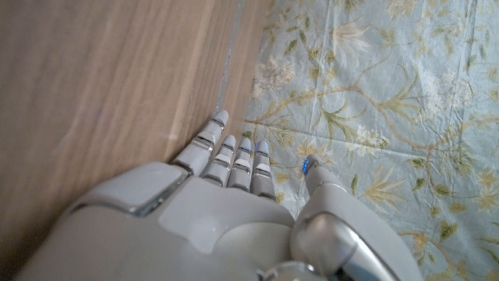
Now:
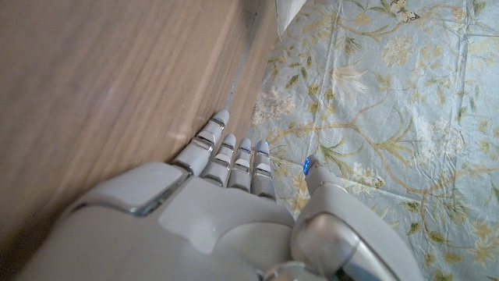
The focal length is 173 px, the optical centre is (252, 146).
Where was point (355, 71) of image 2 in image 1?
[356, 28]
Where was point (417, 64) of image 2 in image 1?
[423, 13]
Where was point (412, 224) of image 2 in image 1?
[418, 180]
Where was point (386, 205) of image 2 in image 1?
[391, 164]
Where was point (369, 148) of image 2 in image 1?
[372, 109]
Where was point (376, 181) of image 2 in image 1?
[381, 141]
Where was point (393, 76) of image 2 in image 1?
[397, 30]
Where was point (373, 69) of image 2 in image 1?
[375, 25]
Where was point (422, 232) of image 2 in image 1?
[427, 187]
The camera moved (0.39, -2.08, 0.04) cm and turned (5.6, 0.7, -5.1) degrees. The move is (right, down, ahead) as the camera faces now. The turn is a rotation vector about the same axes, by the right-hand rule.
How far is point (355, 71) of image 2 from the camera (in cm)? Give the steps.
In image 1: (356, 28)
Lens distortion: small, but non-square pixels can throw off triangulation
Estimated depth ≈ 47.7 cm
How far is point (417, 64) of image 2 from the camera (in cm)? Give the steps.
In image 1: (423, 13)
Lens distortion: small, but non-square pixels can throw off triangulation
Estimated depth ≈ 46.2 cm
